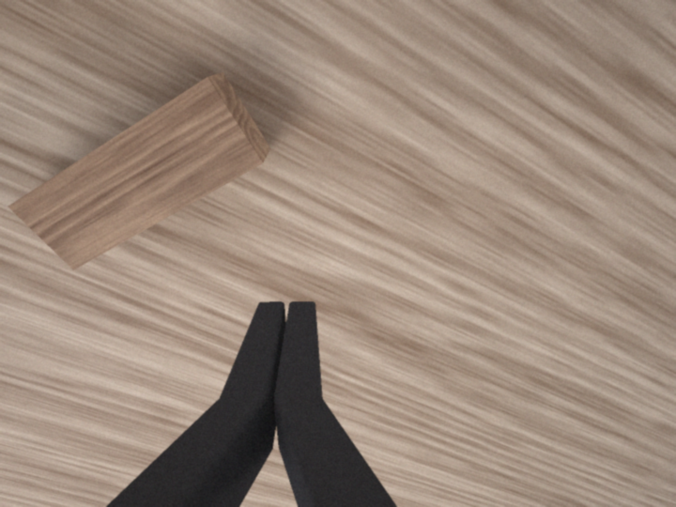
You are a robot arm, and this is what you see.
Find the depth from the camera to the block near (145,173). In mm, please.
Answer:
Approximately 118 mm.
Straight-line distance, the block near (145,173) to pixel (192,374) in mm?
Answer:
About 104 mm.
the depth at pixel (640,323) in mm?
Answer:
Estimated at 172 mm.
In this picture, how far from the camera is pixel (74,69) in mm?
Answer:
The camera is 120 mm from pixel (74,69).
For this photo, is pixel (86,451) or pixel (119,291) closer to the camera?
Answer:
Pixel (119,291), I think.
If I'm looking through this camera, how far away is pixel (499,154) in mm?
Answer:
Pixel (499,154) sits about 135 mm away.
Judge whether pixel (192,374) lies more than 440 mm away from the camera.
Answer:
No
